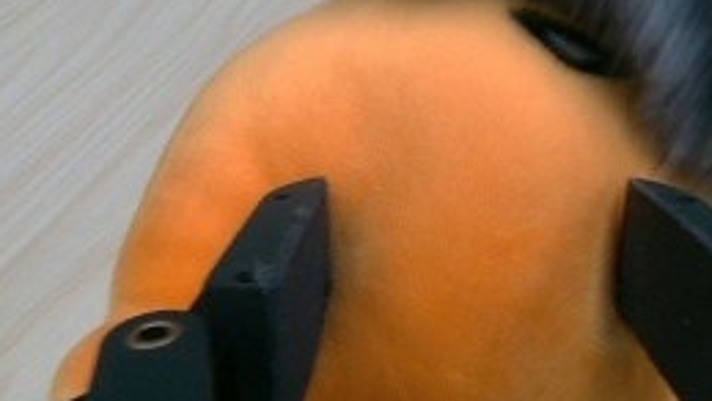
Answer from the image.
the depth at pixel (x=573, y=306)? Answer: about 90 mm
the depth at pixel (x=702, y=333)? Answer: about 71 mm
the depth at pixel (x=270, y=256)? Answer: about 75 mm
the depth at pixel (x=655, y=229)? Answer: about 82 mm
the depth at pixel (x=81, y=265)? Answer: about 209 mm
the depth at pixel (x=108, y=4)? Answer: about 309 mm
